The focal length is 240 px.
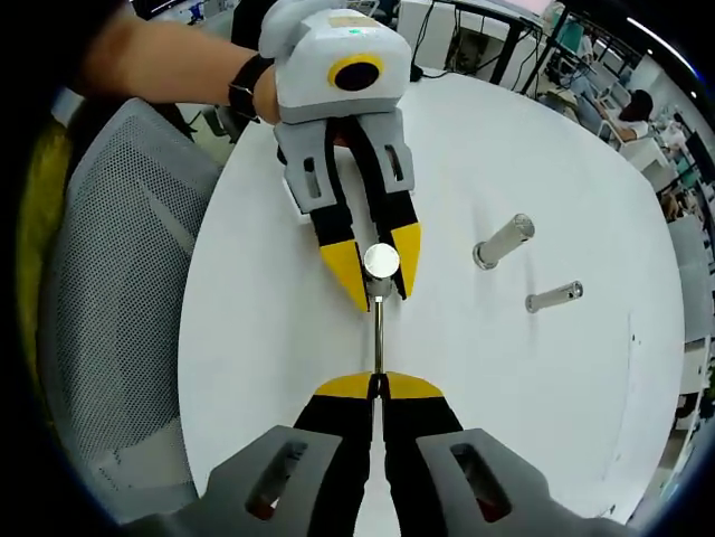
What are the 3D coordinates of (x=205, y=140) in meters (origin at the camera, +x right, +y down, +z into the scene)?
(-0.969, -0.756, 0.963)

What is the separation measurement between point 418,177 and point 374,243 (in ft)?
0.286

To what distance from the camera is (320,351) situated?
170mm

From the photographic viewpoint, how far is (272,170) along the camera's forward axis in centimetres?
22.0

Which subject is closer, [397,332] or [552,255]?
[397,332]

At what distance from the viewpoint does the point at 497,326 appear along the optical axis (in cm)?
18.1

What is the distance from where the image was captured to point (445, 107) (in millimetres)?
267

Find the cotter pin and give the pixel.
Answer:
(379, 329)

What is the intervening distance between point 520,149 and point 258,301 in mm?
368

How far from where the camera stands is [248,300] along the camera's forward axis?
0.179 metres

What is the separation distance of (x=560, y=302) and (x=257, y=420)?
0.868ft

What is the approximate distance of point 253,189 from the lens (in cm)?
21.2

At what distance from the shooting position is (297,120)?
0.115 meters

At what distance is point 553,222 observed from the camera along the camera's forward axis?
220 mm

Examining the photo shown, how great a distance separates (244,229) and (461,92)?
0.382 meters

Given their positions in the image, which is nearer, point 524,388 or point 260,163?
point 524,388

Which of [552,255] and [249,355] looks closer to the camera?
[249,355]

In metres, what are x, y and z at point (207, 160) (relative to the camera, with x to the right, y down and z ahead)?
(-0.194, -0.130, 0.207)
